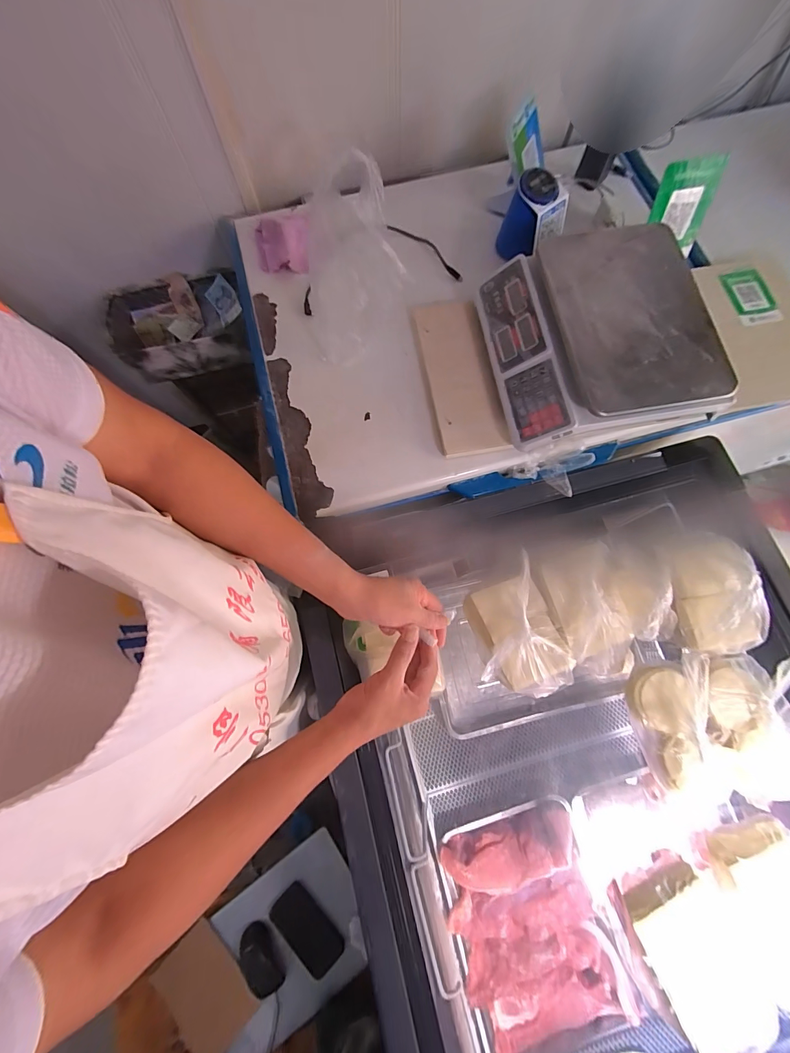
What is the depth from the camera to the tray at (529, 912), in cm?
73.1
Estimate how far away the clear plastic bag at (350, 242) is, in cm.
62.8
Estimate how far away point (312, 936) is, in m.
0.757
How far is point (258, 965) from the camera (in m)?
0.732
